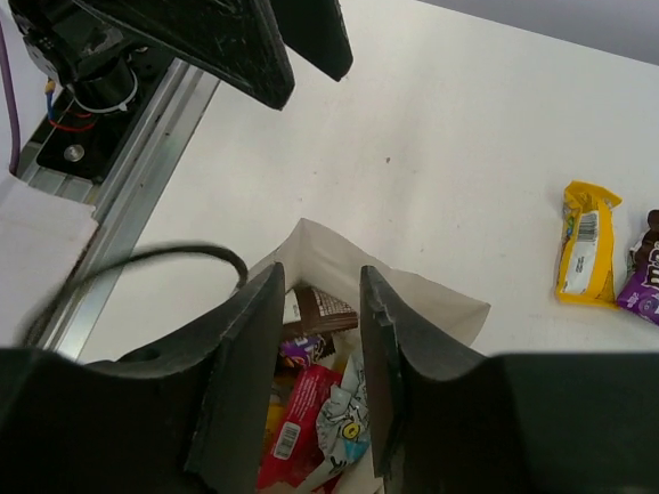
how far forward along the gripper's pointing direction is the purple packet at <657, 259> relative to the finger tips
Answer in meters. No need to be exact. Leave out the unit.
0.17

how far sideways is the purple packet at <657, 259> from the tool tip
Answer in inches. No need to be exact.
right by 12

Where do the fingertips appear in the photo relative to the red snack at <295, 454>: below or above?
Above

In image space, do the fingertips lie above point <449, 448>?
Yep

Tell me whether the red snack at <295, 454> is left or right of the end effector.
left

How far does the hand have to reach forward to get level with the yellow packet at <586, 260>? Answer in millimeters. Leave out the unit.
158

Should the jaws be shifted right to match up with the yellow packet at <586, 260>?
Yep

